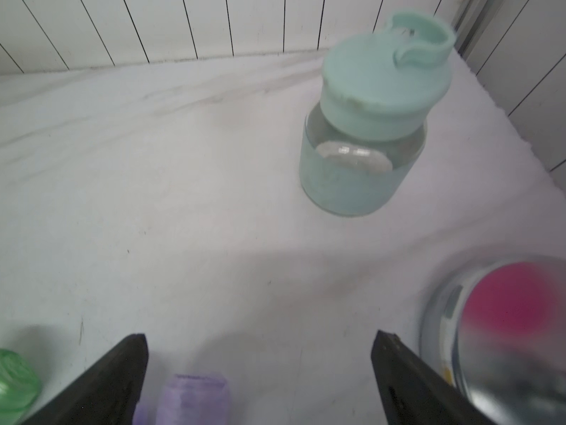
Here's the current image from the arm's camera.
Query: Measured from the camera, is the spot at pixel (x=131, y=166) farther than the pale mint lid seen at (x=368, y=121)?
Result: yep
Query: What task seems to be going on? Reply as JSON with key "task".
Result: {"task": "reaching toward small objects on a tabletop"}
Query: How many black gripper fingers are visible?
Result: Two black gripper fingers are visible.
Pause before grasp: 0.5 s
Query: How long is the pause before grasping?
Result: 0.5 s
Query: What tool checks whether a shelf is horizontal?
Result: A spirit level
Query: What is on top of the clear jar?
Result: A pale mint lid with a loop is on top of the jar.
